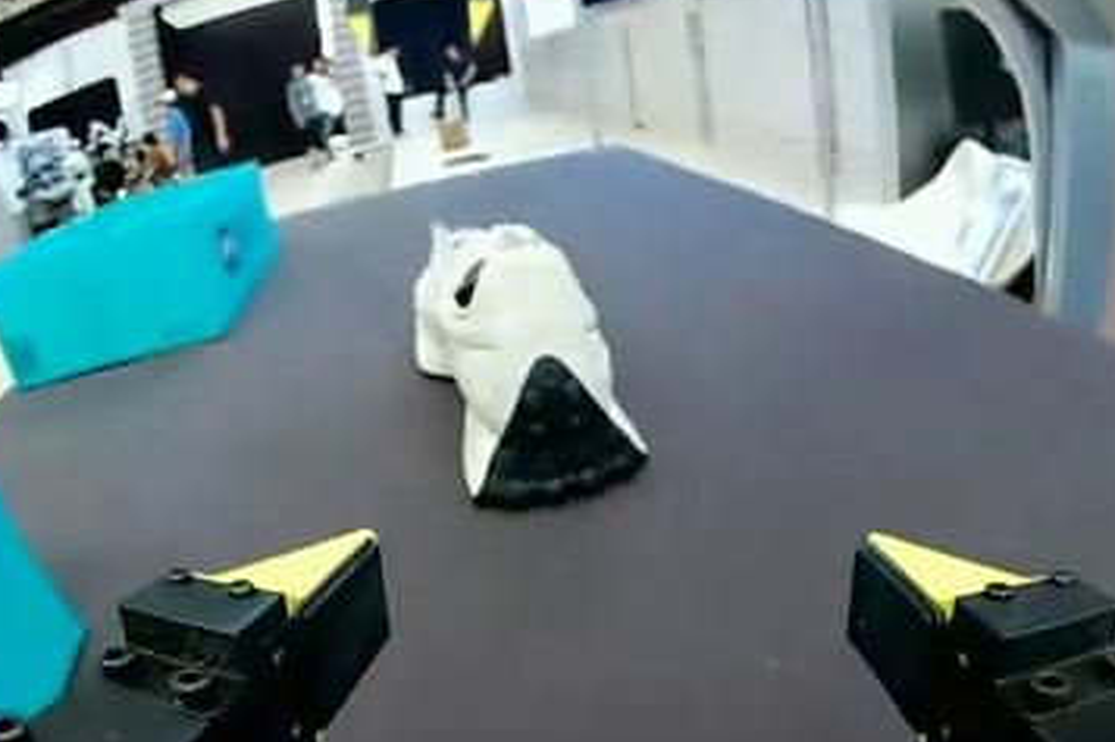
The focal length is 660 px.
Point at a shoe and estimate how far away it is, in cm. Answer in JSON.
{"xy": [512, 345], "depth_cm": 28.9}
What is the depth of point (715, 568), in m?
0.263
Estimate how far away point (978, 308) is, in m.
0.453
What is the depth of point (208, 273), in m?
0.575
